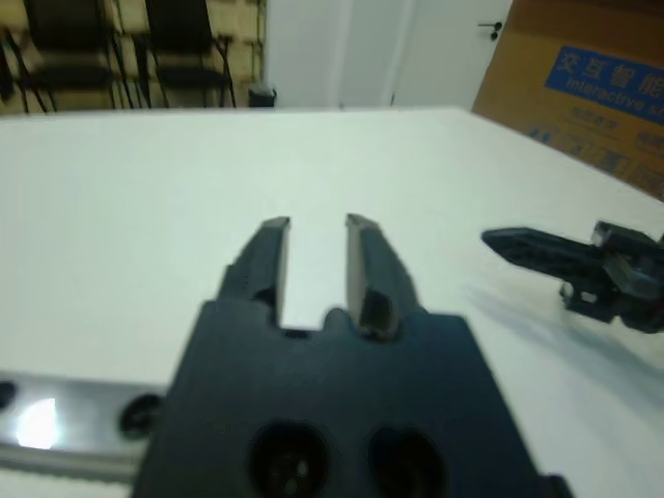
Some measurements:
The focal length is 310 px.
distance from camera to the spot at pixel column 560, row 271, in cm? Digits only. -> 23.1
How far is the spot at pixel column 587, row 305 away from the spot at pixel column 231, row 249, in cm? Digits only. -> 29.5
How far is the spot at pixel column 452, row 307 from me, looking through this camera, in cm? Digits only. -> 26.6
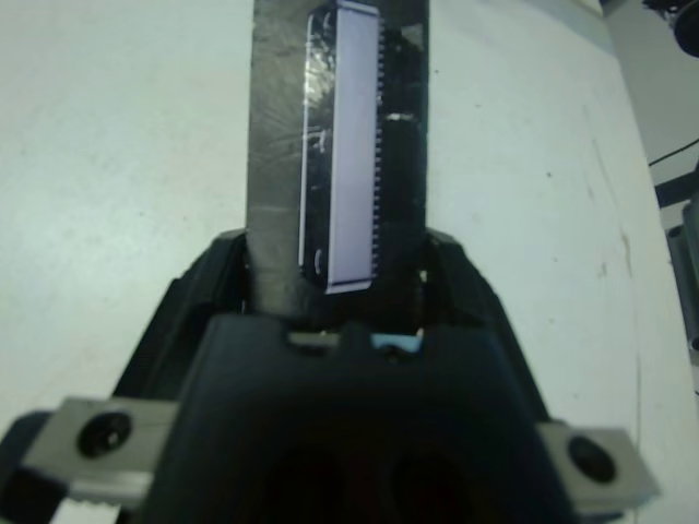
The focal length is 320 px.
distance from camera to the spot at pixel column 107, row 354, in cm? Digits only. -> 12.8
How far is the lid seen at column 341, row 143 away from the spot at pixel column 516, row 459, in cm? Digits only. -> 9.4
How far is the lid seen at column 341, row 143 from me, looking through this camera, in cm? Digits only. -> 10.5
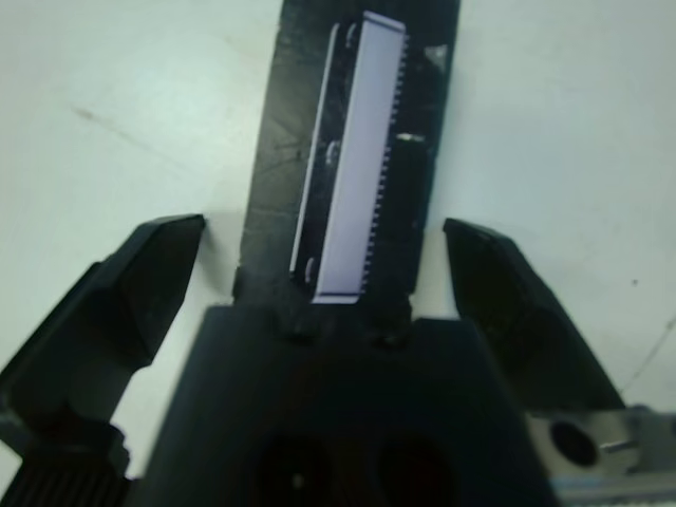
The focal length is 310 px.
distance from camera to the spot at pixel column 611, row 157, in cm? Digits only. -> 11.8
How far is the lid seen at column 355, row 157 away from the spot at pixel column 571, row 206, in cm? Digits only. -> 8.8
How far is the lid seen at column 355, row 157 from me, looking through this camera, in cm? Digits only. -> 10.1
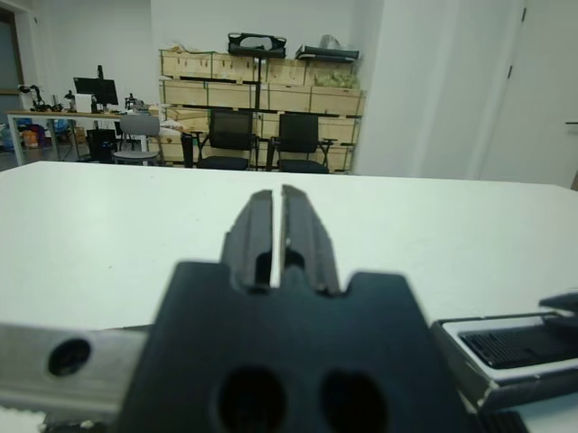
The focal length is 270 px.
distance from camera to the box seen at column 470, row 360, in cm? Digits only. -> 16.0
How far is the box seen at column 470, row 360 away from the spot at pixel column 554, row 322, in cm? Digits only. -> 9.4
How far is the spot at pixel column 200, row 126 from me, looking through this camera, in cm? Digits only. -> 299.3
